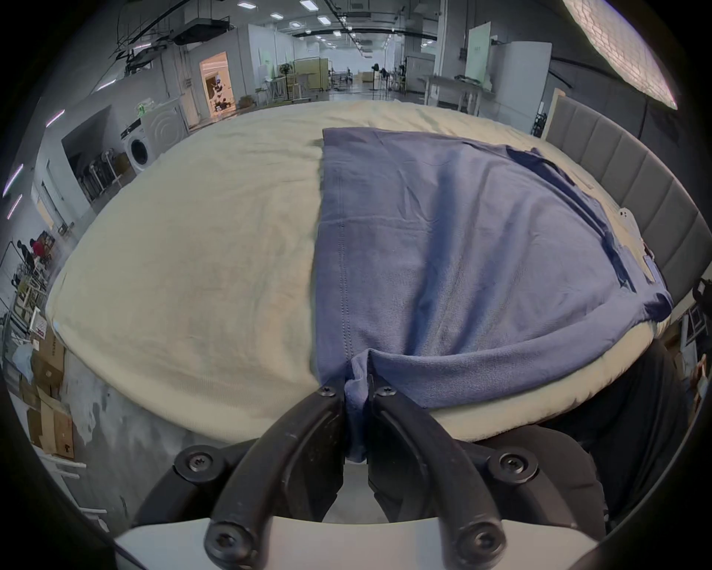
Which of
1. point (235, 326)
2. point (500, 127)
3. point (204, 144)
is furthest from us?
point (500, 127)

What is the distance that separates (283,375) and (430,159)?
0.325m

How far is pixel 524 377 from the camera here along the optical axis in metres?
0.105

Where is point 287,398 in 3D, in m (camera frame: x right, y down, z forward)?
(-0.039, 0.064, 0.106)

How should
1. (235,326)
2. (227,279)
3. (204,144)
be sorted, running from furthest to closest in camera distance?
(204,144), (227,279), (235,326)

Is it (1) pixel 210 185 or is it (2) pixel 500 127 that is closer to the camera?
(1) pixel 210 185

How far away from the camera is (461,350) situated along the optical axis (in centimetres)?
12.2

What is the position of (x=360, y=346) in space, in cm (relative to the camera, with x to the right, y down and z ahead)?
(0.3, 3.6, 12.2)

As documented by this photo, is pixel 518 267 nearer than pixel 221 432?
No

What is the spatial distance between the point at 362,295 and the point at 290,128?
18.21 inches

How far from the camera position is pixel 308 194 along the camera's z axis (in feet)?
0.674

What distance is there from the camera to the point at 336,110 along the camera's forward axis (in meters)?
0.515

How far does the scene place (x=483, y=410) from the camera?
0.104m

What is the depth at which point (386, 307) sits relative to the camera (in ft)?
0.452

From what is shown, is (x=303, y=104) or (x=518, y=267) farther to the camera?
(x=303, y=104)

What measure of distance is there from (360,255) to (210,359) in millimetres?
132

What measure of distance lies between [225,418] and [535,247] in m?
0.305

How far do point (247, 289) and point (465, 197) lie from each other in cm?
23.9

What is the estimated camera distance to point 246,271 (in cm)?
15.2

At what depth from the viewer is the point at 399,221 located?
0.593ft

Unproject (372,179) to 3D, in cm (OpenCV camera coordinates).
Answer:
(1.8, -12.0, 21.8)

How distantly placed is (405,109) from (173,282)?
80.5cm

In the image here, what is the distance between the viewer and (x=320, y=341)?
0.405ft
